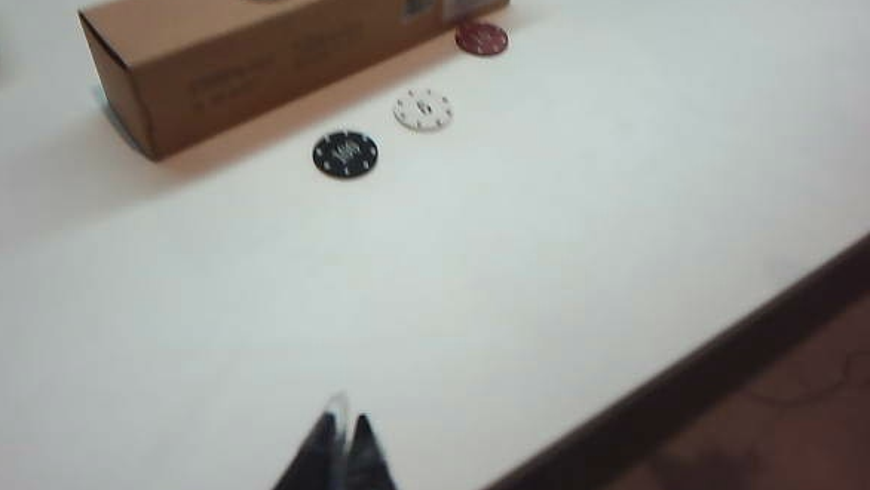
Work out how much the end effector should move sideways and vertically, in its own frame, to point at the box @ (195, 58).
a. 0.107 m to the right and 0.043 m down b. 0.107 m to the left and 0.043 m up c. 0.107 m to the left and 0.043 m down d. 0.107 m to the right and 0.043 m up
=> c
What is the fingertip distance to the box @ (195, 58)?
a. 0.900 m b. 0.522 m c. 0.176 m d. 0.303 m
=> d
